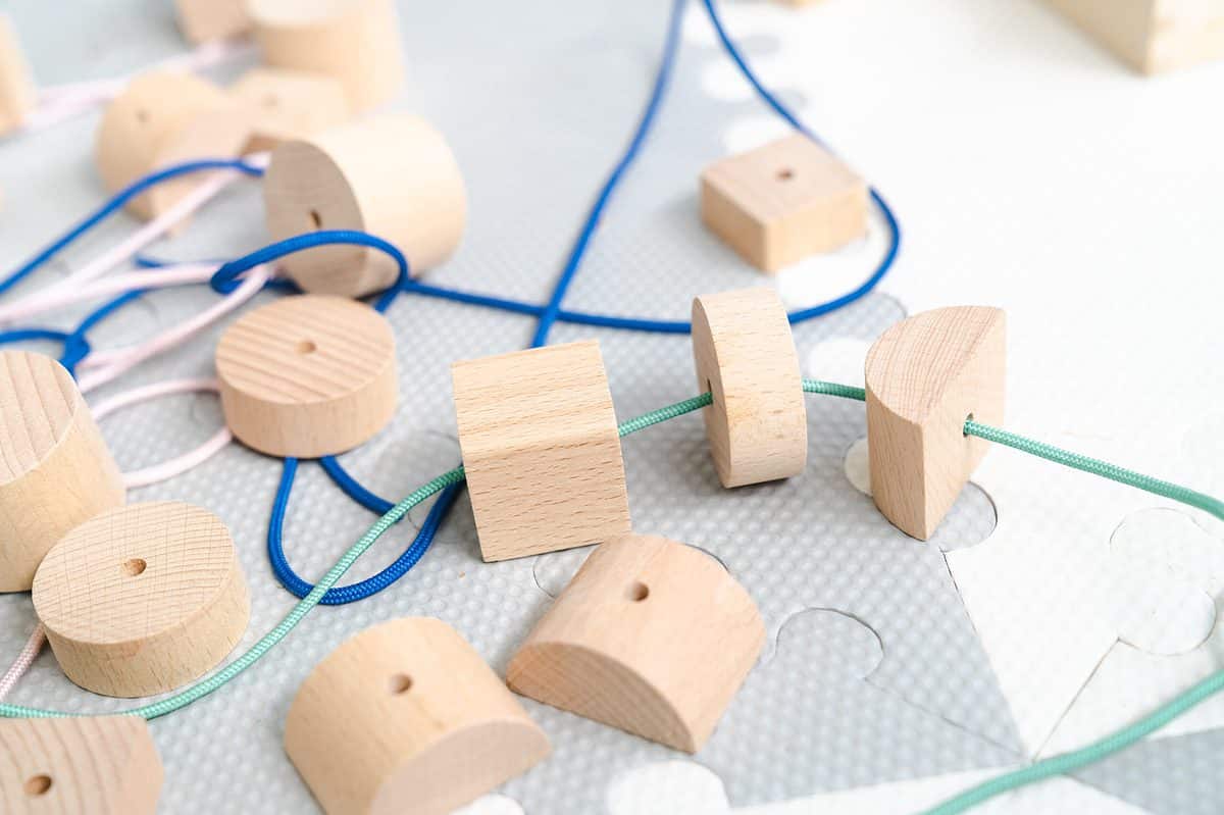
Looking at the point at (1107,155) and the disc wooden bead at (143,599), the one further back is the point at (1107,155).
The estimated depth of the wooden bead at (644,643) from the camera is 27.2cm.
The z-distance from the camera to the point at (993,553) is 29.8cm.
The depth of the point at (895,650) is 28.6cm.
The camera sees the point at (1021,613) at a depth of 28.9cm.
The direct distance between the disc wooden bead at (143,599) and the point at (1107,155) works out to 19.6cm.
